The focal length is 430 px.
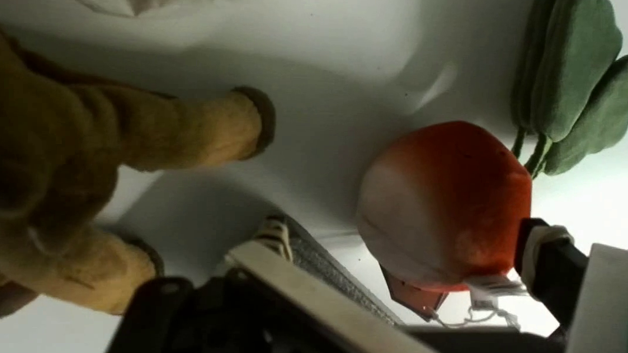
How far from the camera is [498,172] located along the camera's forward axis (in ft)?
0.573

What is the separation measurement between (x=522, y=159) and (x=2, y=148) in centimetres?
25.0

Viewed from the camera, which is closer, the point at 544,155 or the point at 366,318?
the point at 366,318

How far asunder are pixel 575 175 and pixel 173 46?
0.258 metres

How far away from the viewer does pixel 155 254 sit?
20.1 cm

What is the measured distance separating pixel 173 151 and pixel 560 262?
0.130 meters

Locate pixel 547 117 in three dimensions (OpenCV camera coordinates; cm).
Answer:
(11.3, -2.8, 20.7)

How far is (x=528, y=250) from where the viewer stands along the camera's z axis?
15.2cm

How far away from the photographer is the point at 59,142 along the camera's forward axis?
0.111 m

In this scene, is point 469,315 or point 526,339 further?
point 469,315

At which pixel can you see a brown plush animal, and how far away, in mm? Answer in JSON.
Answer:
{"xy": [179, 130], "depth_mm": 147}

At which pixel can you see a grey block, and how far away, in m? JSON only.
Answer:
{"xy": [344, 280], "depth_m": 0.231}

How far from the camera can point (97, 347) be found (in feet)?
0.701

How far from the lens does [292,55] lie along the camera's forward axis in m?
0.201

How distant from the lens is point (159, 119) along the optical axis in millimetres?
140

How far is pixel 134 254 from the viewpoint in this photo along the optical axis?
16.7 cm

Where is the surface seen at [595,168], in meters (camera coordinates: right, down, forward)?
(0.189, -0.005, 0.285)

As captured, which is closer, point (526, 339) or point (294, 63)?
point (526, 339)

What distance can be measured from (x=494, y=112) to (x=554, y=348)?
7.16 inches
